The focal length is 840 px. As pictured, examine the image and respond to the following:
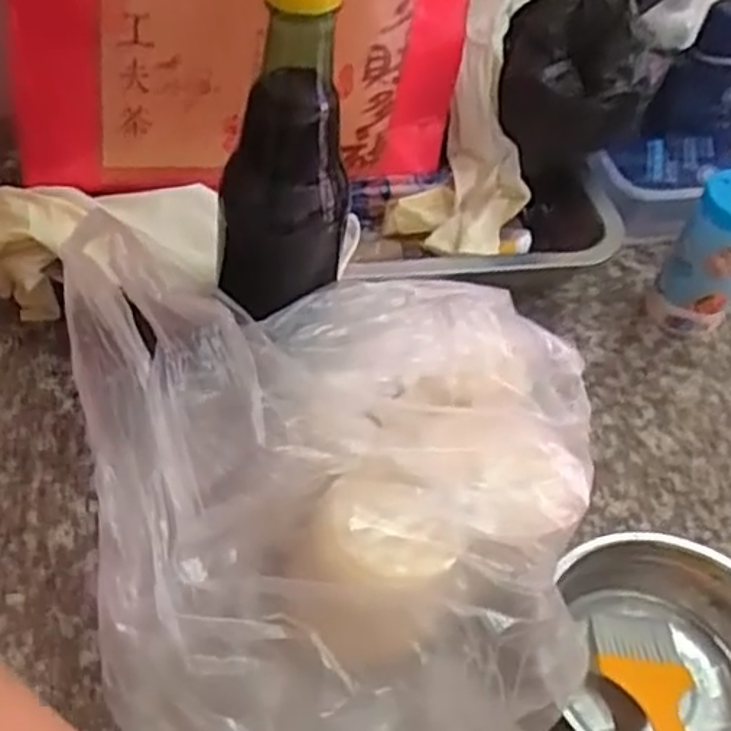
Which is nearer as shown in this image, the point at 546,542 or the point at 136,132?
the point at 546,542

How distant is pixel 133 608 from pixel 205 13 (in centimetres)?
30.1

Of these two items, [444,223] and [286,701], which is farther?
[444,223]

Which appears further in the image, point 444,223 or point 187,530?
point 444,223

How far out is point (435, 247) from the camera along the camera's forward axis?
541 millimetres

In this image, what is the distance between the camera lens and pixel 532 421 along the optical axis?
374mm

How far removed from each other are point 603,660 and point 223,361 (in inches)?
8.76

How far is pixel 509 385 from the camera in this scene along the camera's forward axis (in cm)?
39.3

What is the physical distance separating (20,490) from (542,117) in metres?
0.366

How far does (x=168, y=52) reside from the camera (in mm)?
452

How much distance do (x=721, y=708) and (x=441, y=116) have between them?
0.366 metres

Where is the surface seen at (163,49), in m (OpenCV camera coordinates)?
(-0.106, -0.160, 0.450)

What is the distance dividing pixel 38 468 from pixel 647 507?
0.332 metres

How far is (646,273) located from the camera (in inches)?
23.96

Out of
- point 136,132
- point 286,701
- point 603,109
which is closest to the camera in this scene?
point 286,701

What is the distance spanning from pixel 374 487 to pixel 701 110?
1.378ft

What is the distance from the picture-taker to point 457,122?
0.562 meters

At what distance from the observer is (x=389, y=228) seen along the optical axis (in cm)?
55.1

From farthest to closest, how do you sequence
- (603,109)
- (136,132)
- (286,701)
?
(603,109), (136,132), (286,701)

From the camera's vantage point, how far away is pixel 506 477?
0.378 metres

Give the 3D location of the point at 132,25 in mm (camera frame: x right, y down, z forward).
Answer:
(-118, -167, 434)

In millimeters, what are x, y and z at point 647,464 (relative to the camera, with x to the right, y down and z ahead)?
(156, 59, 498)

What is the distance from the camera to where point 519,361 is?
0.387 m
